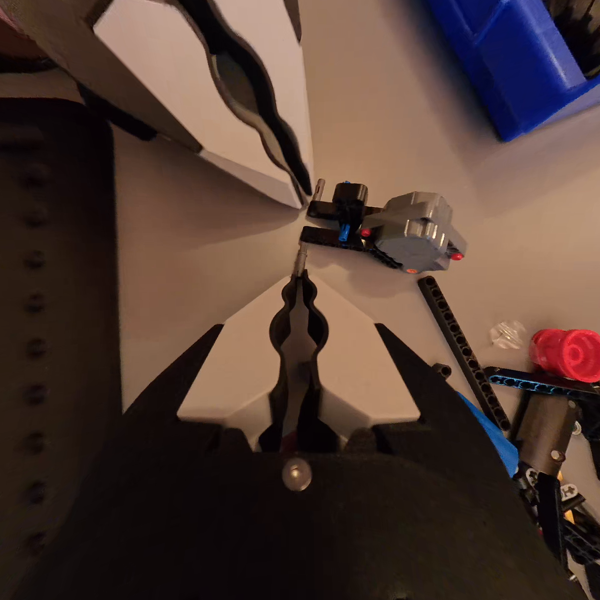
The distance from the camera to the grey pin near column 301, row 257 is 148 mm.
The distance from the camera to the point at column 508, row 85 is 146 mm.
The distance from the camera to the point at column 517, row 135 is 169 mm.
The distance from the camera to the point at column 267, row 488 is 47 mm.
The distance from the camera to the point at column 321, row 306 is 104 mm.
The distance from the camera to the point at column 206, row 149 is 105 mm.
